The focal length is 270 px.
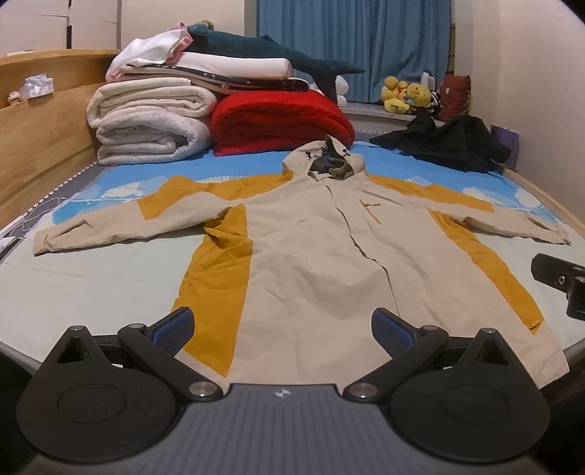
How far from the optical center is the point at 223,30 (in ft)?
3.681

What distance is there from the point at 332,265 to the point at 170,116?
874mm

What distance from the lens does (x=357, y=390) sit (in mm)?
59

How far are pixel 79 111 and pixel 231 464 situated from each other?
135.0 cm

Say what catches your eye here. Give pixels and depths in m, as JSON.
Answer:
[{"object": "black garment", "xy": [449, 146], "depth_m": 1.006}, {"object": "plush shark", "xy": [271, 55], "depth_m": 0.967}, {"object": "red blanket", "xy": [282, 124], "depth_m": 0.953}]

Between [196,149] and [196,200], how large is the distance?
1.638 feet

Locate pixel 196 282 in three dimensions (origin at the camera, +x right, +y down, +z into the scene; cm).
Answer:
(-13.6, 5.9, 39.6)

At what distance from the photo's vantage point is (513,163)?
3.778 ft

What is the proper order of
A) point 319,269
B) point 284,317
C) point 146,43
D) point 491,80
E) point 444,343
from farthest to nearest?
point 491,80 > point 146,43 > point 319,269 > point 284,317 > point 444,343

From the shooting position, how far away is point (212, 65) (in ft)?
2.986

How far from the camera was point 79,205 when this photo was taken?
2.190 ft

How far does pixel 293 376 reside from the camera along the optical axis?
28.1cm

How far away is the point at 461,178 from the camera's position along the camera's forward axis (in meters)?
0.886

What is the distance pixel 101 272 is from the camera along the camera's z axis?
42.7 cm

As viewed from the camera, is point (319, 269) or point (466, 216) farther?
point (466, 216)

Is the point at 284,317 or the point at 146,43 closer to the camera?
the point at 284,317

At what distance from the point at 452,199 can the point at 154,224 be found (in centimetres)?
78.4

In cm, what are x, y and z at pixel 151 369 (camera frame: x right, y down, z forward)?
(-3.9, 3.6, 6.5)
